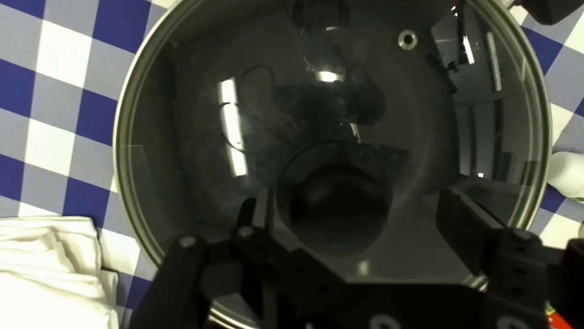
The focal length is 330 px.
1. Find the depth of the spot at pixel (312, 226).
16 cm
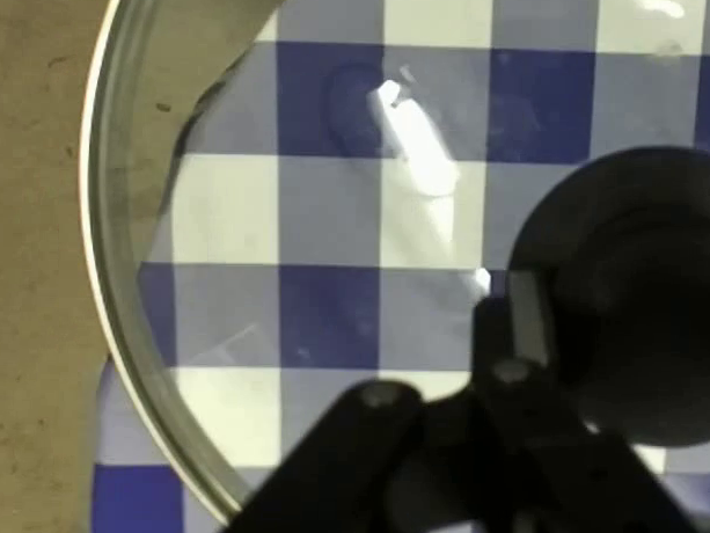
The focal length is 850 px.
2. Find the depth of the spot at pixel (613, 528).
9 cm
